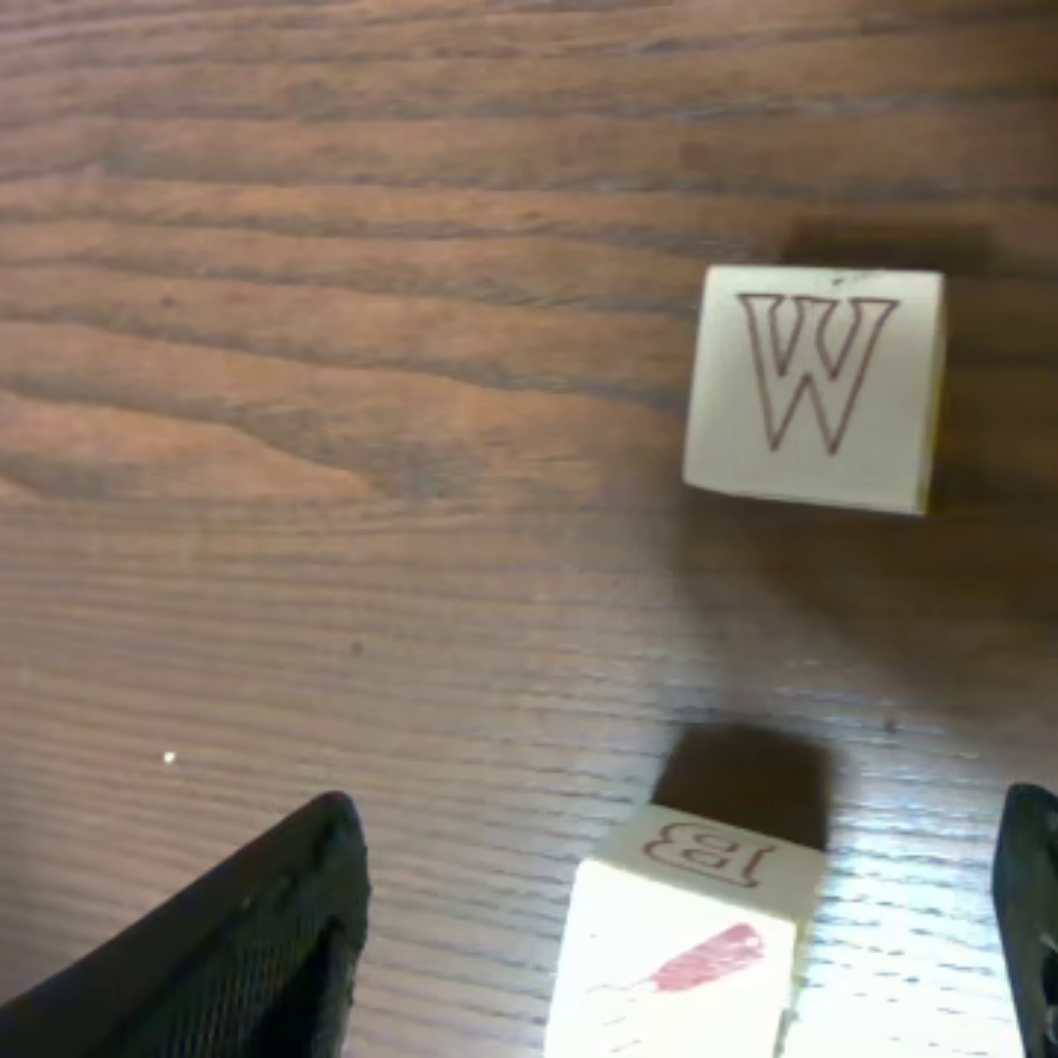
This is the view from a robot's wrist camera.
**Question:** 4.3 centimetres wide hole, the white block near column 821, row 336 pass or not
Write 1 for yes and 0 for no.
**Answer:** 1

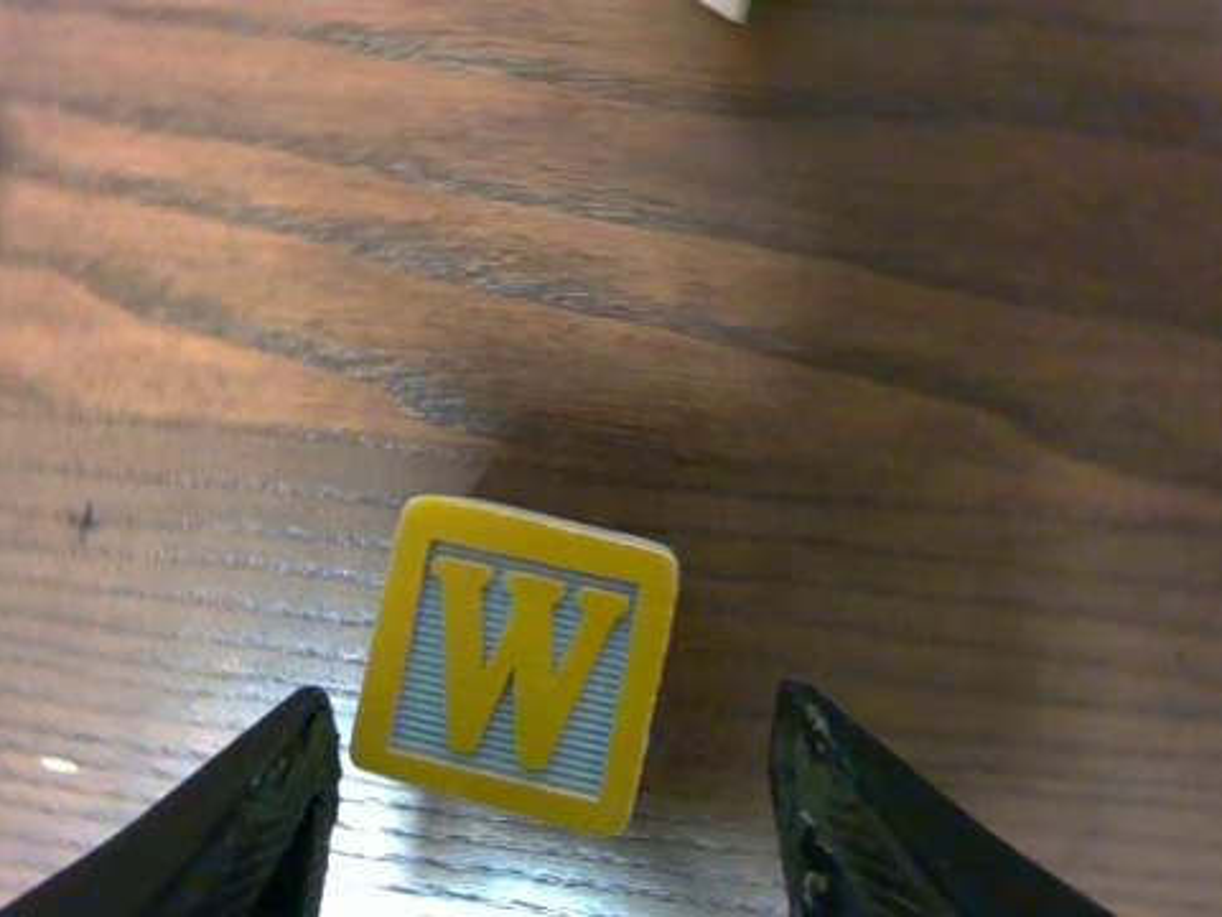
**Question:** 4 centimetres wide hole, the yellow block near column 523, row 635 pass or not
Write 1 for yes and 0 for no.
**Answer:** 1

